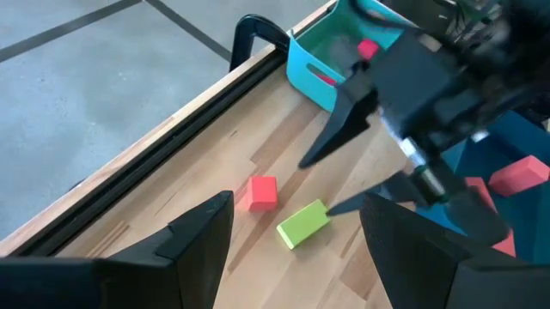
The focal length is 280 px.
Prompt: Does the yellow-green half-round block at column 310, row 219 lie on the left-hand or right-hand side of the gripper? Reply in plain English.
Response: Right.

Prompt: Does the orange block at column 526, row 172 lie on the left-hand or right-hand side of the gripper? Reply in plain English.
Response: Right.

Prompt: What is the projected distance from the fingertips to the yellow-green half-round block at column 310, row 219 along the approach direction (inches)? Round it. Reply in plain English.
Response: 7 inches more.

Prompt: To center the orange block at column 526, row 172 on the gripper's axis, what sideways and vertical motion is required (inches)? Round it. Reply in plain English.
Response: The gripper should go 13 inches to the right and 4 inches down.

